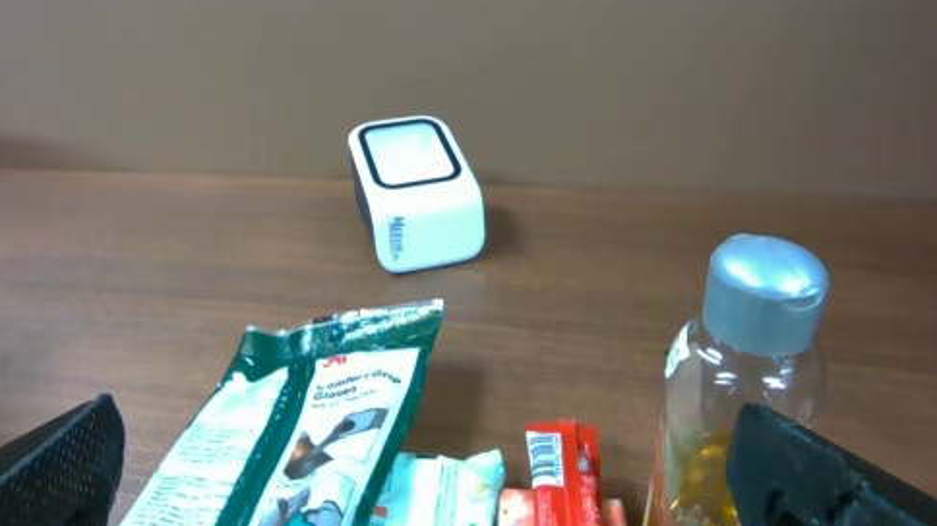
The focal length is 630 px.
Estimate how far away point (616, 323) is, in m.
0.419
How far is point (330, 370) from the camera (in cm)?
34.7
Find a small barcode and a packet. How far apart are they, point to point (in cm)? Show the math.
Small barcode: pixel (541, 439), depth ≈ 29.0 cm
Packet: pixel (266, 484), depth ≈ 29.3 cm
Offset across the image ≈ 13.0 cm
Depth offset = 29.3 - 29.0 = 0.3 cm
Straight-line distance = √(offset across the image² + depth offset²) = √(13.0² + 0.3²) = 13.0 cm
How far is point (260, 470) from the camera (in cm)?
30.3
